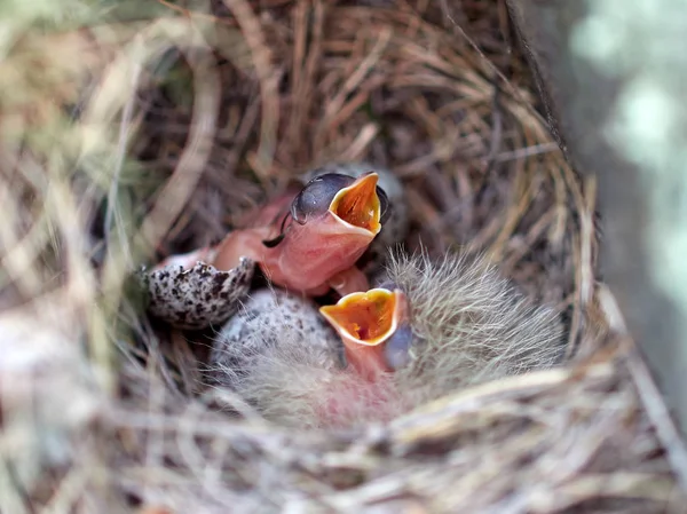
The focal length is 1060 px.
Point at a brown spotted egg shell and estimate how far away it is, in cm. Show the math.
Location: (196, 293)
Opposite edges: (149, 298), (250, 286)
Span in the image = sqrt((250 - 149)**2 + (298 - 286)**2) = 102 px
Physical span ~ 1.4 cm
Distance = focal length * physical span / span in the image = 1060 * 1.4 / 102 = 14.5 cm
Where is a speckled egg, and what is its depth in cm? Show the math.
Location: (273, 335)
Opposite edges: (212, 349), (328, 324)
Span in the image = sqrt((328 - 212)**2 + (349 - 324)**2) = 119 px
Physical span ~ 1.6 cm
Distance = focal length * physical span / span in the image = 1060 * 1.6 / 119 = 14.3 cm
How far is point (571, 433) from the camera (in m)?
0.12
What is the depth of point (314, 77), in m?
0.17
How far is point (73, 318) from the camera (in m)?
0.13
